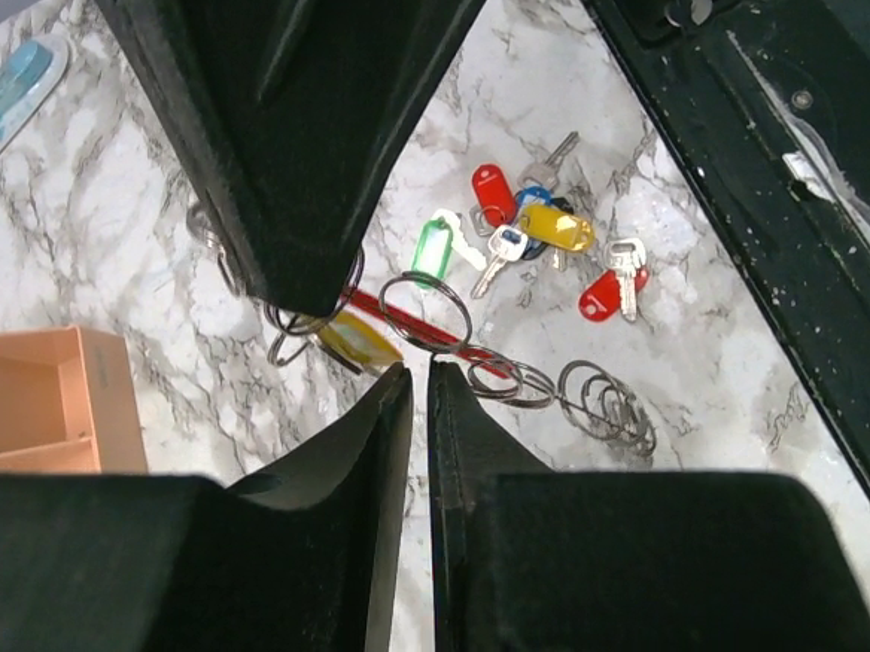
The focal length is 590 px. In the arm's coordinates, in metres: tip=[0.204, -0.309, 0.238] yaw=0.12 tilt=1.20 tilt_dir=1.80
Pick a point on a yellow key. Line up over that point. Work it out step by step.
Yellow key: at (568, 231)
Spot straight below the gripper: (421, 375)
Error right in the picture ≈ 0.029 m
Error up in the picture ≈ 0.129 m
Picture right, in the arm's axes = (cos(yaw), sin(yaw)) = (cos(0.12), sin(0.12)) = (0.993, 0.120)
Picture up, in the arm's axes = (-sin(yaw), cos(yaw)) = (-0.120, 0.993)
Move = error right × picture right + error up × picture up = 0.029 × (0.993, 0.120) + 0.129 × (-0.120, 0.993) = (0.013, 0.132) m
Goal = tip + move = (0.204, -0.309) + (0.013, 0.132) = (0.217, -0.177) m
Length of the move = √(0.013² + 0.132²) = 0.133 m
Lined up to begin with (within 0.02 m)? 0.133 ≥ 0.02, so no
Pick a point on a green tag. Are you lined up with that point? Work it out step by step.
Green tag: at (432, 253)
Spot straight below the gripper: (421, 375)
Error right in the picture ≈ -0.062 m
Error up in the picture ≈ 0.125 m
Picture right, in the arm's axes = (cos(yaw), sin(yaw)) = (cos(0.12), sin(0.12)) = (0.993, 0.120)
Picture up, in the arm's axes = (-sin(yaw), cos(yaw)) = (-0.120, 0.993)
Move = error right × picture right + error up × picture up = -0.062 × (0.993, 0.120) + 0.125 × (-0.120, 0.993) = (-0.077, 0.117) m
Goal = tip + move = (0.204, -0.309) + (-0.077, 0.117) = (0.127, -0.192) m
Length of the move = √((-0.077)² + 0.117²) = 0.140 m
Lined up (within 0.02 m)? 0.140 ≥ 0.02, so no
